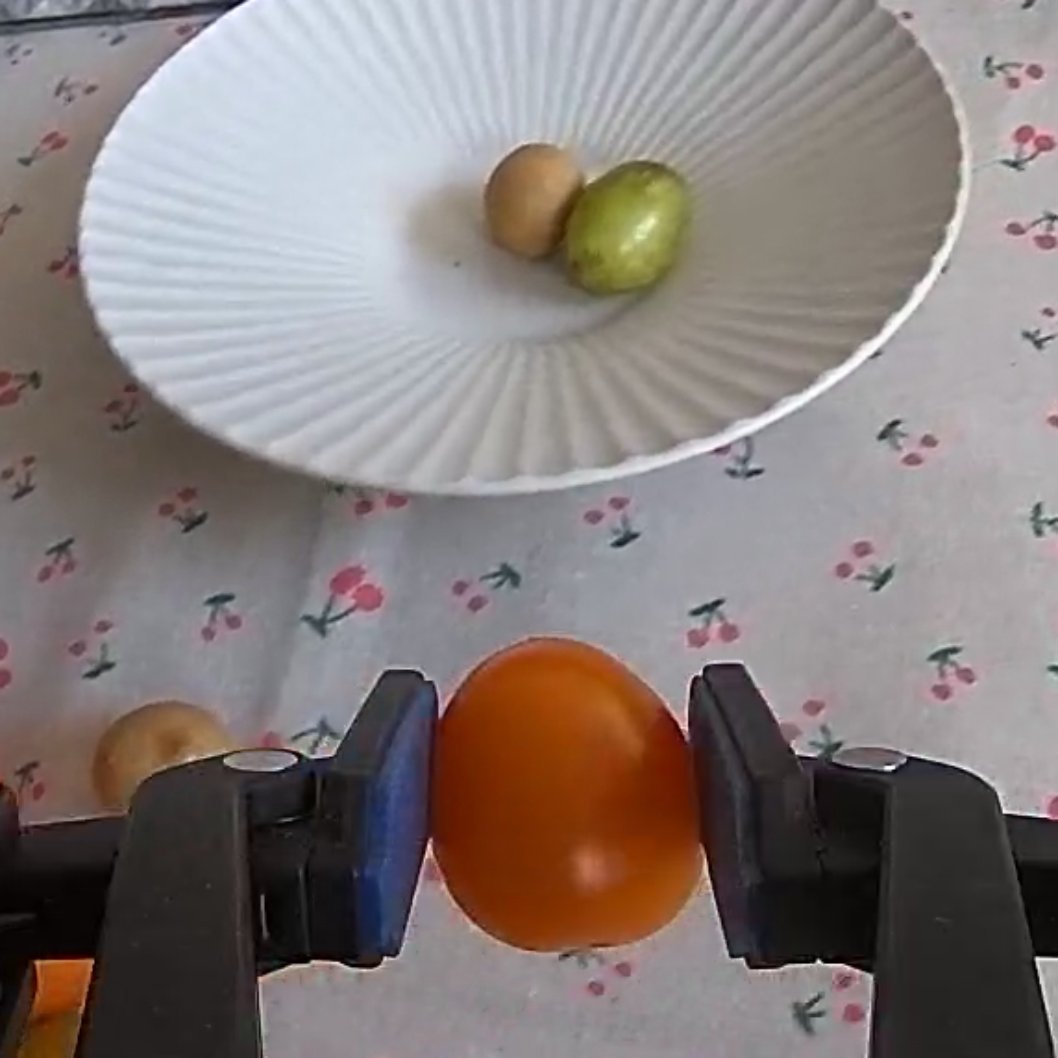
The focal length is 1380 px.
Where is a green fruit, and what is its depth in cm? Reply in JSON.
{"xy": [633, 221], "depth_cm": 32.9}
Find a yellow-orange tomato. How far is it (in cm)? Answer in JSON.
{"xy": [561, 772], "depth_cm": 13.0}
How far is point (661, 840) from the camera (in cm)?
12.9
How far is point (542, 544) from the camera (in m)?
0.301
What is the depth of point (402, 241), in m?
0.364
